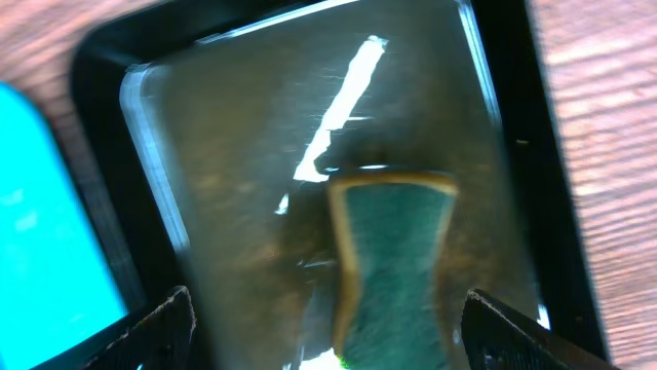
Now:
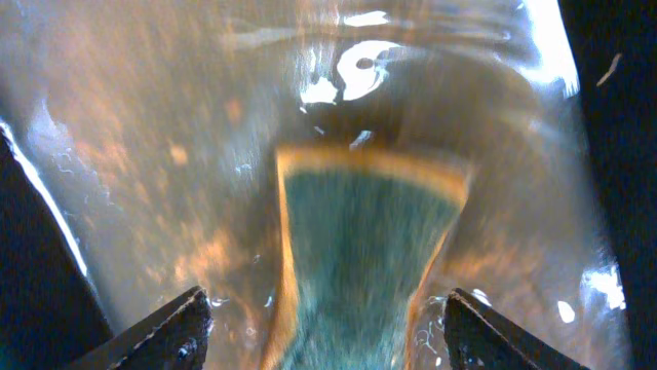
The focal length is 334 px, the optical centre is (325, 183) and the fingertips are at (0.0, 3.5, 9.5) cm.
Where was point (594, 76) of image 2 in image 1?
[512, 136]
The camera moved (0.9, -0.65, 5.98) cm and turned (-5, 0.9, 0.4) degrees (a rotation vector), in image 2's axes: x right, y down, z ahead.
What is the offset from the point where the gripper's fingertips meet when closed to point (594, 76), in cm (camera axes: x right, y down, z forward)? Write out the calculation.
Same point in image 1: (512, 136)
Lens distortion: small
Corrected for the turn = (512, 136) rotated by (5, -0.9, -0.4) degrees = (508, 105)
Shift in x = 508 − 594 = -86 px
Pixels from centre = 508 − 325 = 183 px
Depth = (focal length × move right − pixels from centre × move ahead) / shift = (334 × 0.9 − 183 × 5.98) / (-86) = (300.6 − 1094.34) / (-86) = -793.74 / (-86) = 9.2 cm
Right of the camera = (x − centre x) × depth / focal length = (594 − 325) × 9.2 / 334 = 7.4 cm
Down from the camera = (y − centre y) × depth / focal length = (76 − 183) × 9.2 / 334 = -2.9 cm
Offset = (right, down, depth) − fingertips = (7.4, -2.9, 9.2) − (0.0, 3.5, 9.5) = (7.4, -6.4, -0.3) cm
Between the fingers? no
